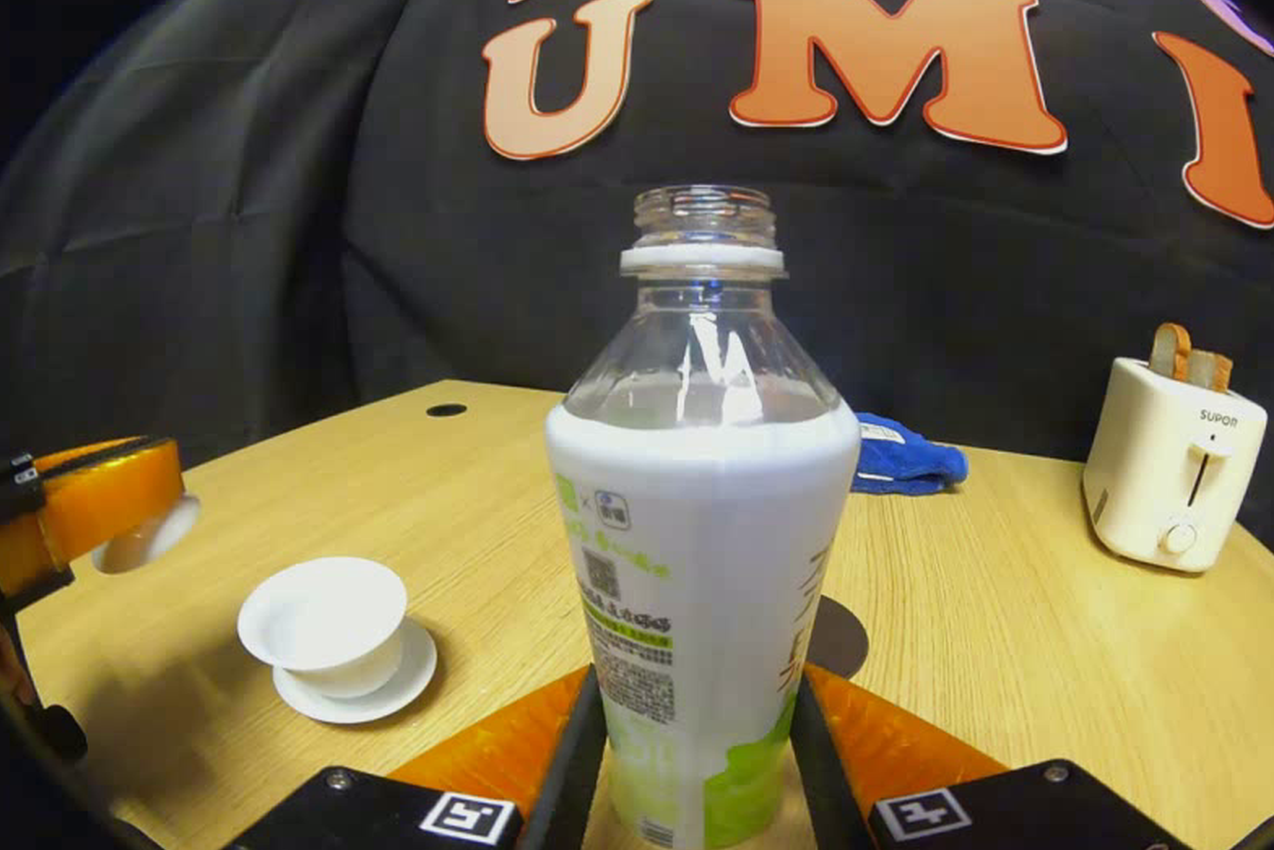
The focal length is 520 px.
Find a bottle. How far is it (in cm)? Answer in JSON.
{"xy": [704, 428], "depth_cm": 7.7}
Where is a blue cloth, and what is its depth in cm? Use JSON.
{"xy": [914, 464], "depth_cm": 43.6}
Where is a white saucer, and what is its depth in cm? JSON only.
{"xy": [394, 696], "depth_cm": 18.4}
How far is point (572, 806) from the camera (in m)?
0.082
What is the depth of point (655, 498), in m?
0.077
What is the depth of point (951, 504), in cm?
40.7
